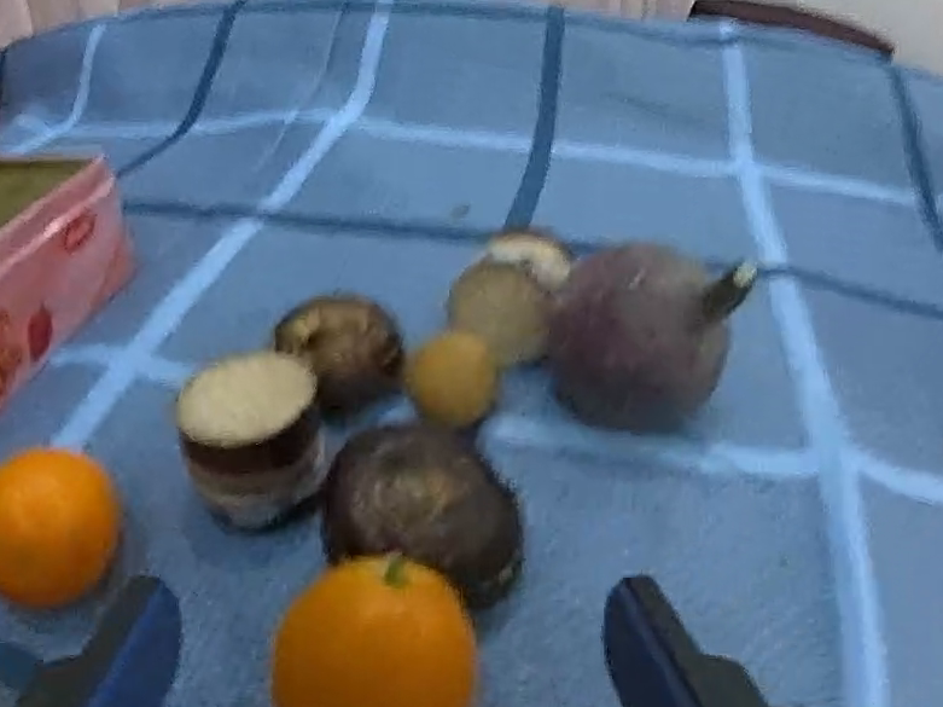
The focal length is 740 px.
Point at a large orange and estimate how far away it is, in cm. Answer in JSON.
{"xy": [373, 660], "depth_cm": 11.1}
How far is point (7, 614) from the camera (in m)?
0.153
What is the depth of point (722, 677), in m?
0.082
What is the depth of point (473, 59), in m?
0.384
